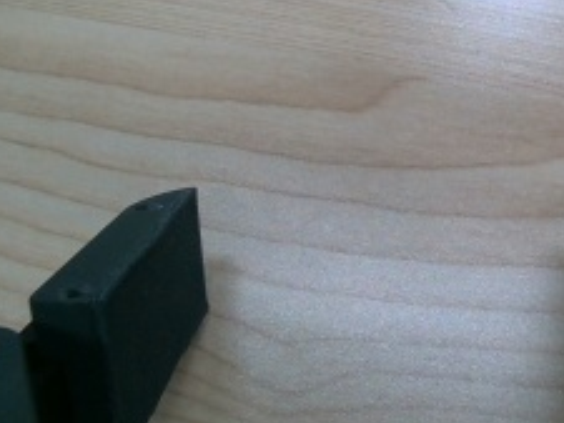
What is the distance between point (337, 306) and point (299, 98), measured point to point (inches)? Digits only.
2.0
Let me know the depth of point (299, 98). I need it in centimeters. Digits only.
12.8
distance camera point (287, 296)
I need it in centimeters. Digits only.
10.6
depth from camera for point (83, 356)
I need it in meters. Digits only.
0.066
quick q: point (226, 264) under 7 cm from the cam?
No.
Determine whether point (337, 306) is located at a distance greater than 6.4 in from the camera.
No.
